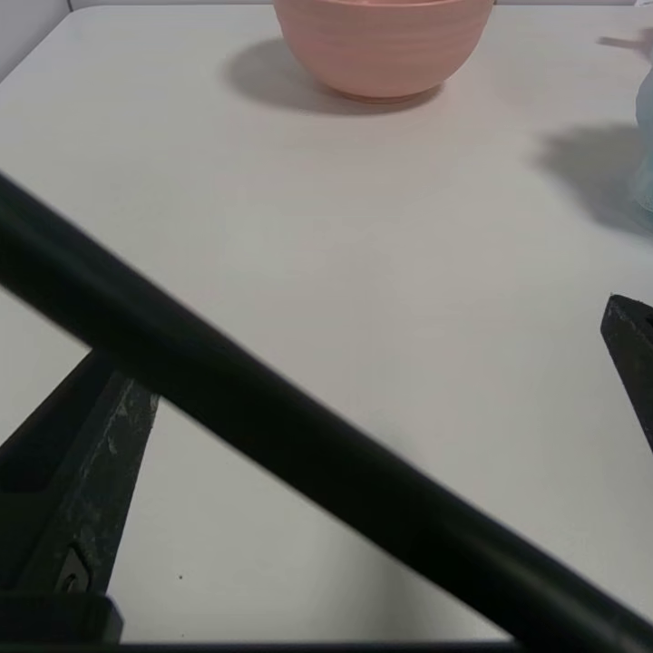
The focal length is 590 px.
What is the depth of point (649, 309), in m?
0.116
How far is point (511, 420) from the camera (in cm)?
21.3
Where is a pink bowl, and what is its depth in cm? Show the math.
Pixel: (380, 48)
Opposite edges: (291, 51), (472, 51)
Apparent size = 472 − 291 = 181 px
Actual size ≈ 11.3 cm
Depth = focal length × actual size ÷ apparent size = 590 × 11.3 ÷ 181 = 36.8 cm
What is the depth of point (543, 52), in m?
0.467
